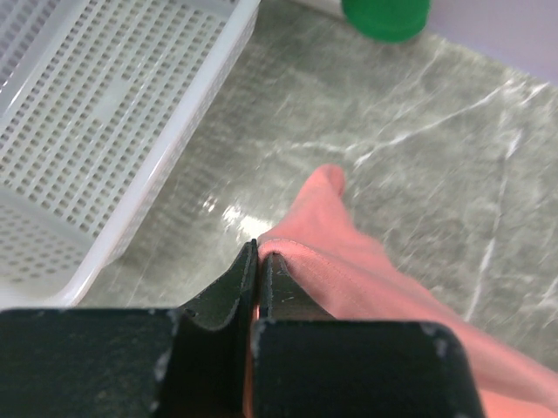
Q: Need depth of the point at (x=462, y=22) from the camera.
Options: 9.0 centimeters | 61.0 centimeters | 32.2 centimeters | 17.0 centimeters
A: 32.2 centimeters
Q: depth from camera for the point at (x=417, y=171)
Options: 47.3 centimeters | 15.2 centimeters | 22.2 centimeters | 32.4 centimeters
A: 32.4 centimeters
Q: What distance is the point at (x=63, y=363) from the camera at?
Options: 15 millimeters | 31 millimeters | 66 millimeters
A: 31 millimeters
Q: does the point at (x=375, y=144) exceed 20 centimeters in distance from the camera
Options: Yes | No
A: Yes
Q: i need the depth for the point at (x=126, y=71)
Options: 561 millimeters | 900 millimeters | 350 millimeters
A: 350 millimeters
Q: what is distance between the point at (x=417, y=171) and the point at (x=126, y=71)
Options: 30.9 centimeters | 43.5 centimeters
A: 30.9 centimeters
